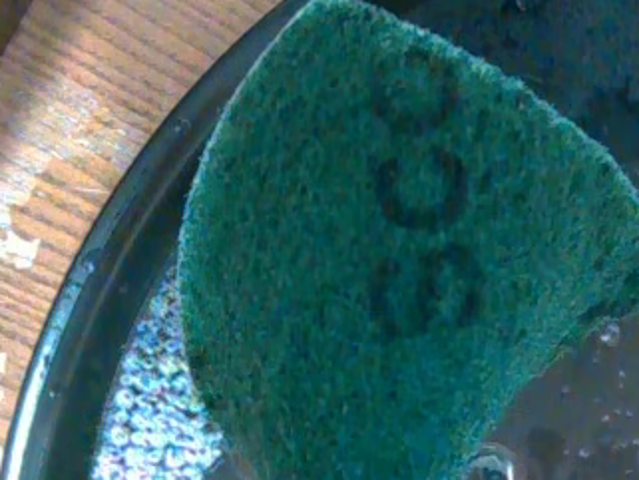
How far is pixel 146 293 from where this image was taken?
148 millimetres

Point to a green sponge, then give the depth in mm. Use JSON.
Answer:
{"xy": [397, 275], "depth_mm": 69}

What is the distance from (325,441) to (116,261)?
0.269 ft

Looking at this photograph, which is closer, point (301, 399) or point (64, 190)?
point (301, 399)

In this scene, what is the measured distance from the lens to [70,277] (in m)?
0.132

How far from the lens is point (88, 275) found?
132 millimetres

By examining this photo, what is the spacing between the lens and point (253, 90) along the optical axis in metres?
0.072

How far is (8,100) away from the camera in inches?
5.81

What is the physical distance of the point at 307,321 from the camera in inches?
2.73

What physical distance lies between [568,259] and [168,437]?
0.114 m

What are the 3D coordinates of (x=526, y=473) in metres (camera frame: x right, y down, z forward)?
(0.058, 0.065, 0.177)

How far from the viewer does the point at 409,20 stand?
0.508ft

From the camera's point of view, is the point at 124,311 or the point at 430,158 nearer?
the point at 430,158

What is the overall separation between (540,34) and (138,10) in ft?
0.330

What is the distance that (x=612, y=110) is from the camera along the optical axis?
174 millimetres

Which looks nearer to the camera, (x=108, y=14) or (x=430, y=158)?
(x=430, y=158)

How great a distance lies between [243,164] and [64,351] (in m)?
0.083

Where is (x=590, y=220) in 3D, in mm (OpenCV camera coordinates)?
(31, -2, 74)
